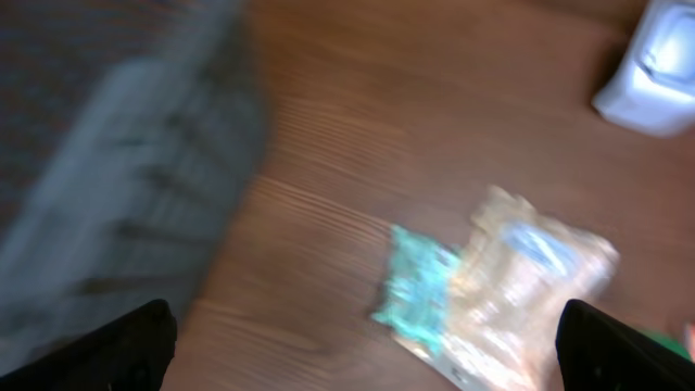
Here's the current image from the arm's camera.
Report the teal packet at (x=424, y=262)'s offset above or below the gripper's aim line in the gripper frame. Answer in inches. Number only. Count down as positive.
6.7
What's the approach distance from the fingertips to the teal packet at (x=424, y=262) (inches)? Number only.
10.0
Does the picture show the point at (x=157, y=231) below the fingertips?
no
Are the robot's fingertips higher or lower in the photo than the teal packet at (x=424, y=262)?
lower
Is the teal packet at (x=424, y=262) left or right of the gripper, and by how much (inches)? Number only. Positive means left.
-3.3
